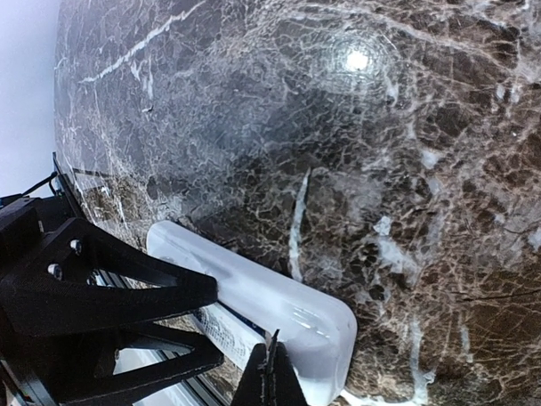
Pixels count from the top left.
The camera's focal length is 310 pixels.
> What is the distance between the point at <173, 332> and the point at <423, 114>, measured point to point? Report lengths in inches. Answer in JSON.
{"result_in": 5.6}
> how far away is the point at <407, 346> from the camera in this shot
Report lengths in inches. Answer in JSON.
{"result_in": 3.4}
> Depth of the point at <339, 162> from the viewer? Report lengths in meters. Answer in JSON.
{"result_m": 0.092}
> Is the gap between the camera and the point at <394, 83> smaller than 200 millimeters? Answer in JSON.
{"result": true}
